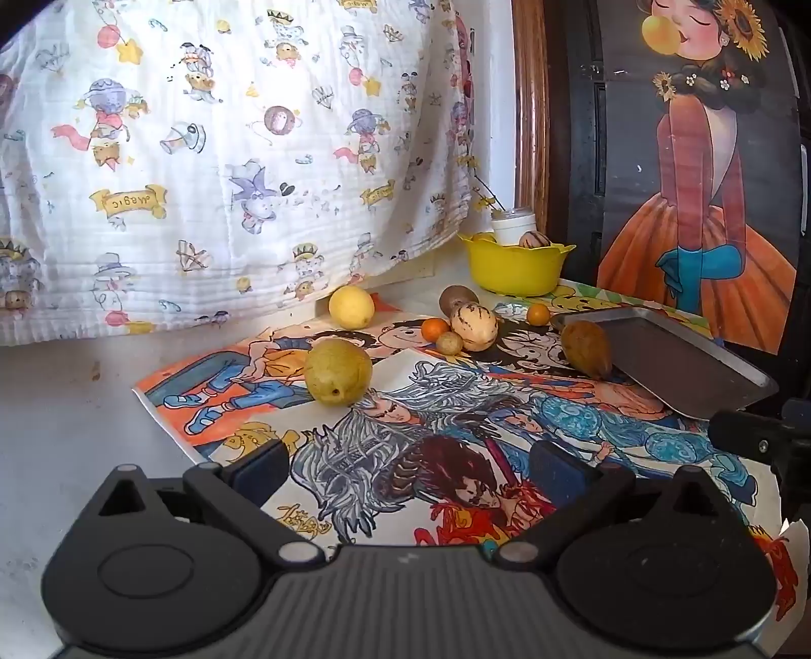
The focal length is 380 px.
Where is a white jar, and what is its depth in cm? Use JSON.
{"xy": [511, 223], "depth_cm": 61.3}
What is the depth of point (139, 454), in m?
0.224
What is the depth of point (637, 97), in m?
0.675
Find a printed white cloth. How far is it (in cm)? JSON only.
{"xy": [212, 161], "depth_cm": 28.3}
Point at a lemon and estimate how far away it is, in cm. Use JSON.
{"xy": [350, 303], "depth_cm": 45.8}
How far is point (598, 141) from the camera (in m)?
0.787
